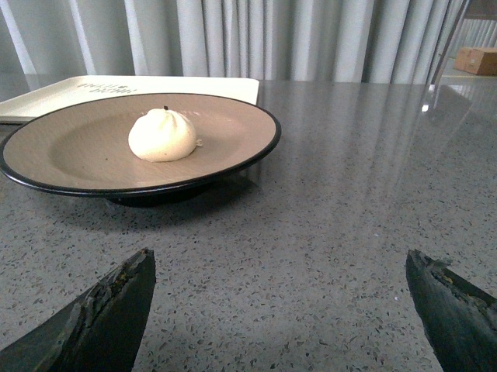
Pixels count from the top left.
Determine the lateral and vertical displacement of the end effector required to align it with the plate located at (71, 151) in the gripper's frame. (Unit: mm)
left by 163 millimeters / down by 36 millimeters

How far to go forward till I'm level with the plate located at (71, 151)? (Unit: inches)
6.8 inches

